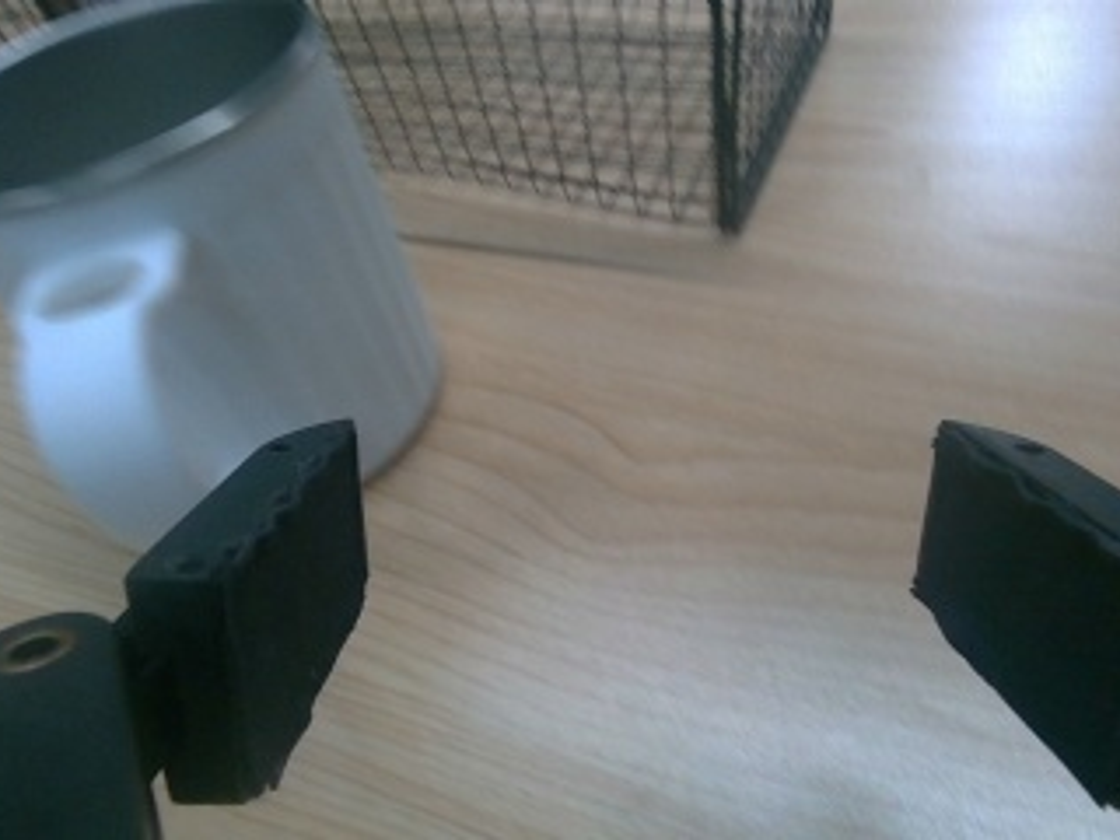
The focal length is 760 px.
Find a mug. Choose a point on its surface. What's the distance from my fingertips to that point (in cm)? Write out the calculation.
Where the fingertips would meet: pixel (636, 463), depth ≈ 11.2 cm
Mug: pixel (131, 169), depth ≈ 12.4 cm
Forward = object depth − fingertip depth = 12.4 − 11.2 = 1.2 cm
Right of the fingertips ≈ -8.2 cm
Down from the fingertips ≈ -4.8 cm
Total distance = √(forward² + right² + down²) = √(1.2² + (-8.2)² + (-4.8)²) = 9.6 cm
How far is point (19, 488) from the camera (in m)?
0.23
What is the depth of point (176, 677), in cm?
6.2
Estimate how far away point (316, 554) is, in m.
0.08
